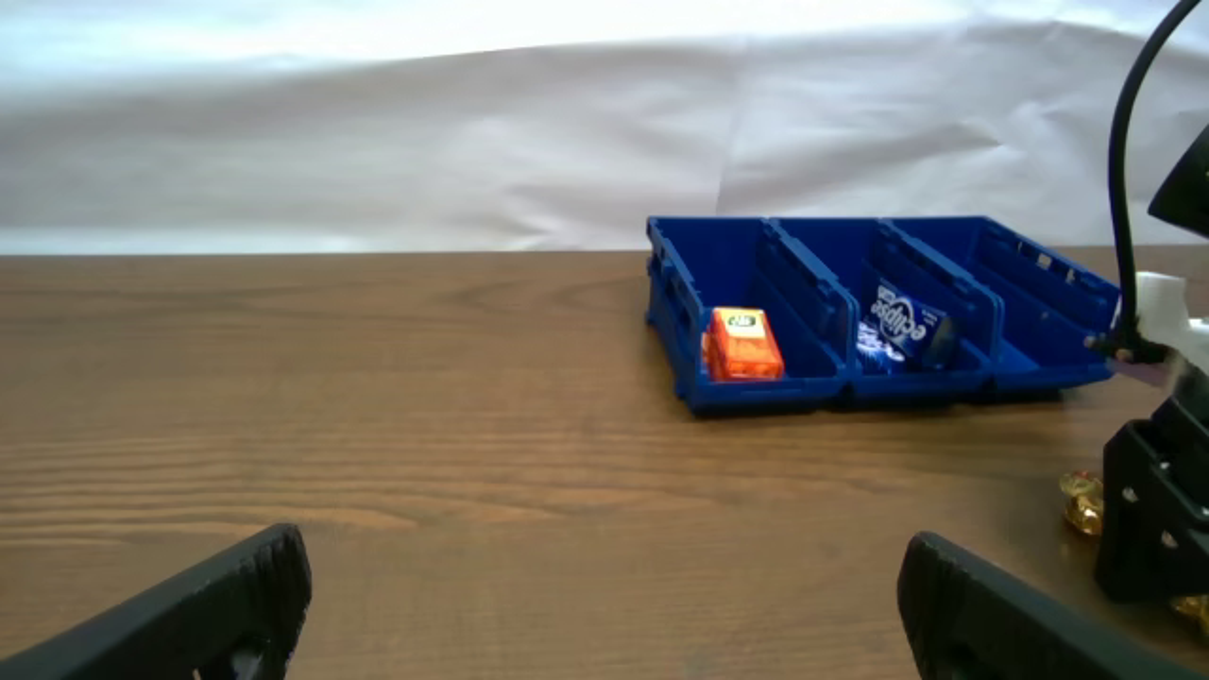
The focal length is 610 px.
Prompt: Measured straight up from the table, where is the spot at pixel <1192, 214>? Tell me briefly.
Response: Its height is 188 millimeters.

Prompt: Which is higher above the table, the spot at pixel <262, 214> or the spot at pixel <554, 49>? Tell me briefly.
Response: It's the spot at pixel <554, 49>.

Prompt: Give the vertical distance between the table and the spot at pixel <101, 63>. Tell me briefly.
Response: Its height is 169 millimeters.

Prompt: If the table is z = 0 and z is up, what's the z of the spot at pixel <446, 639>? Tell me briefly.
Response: Its height is 0 millimeters.

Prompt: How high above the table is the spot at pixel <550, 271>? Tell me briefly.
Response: It's 0 millimeters up.

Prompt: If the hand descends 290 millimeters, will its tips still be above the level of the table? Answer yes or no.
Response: no

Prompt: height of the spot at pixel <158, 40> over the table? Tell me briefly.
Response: It's 188 millimeters up.

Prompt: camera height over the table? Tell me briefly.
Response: It's 255 millimeters up.

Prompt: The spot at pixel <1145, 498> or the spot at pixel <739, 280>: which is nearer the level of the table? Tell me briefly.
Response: The spot at pixel <739, 280> is lower.

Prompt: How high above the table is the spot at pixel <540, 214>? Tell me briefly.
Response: Its height is 45 millimeters.

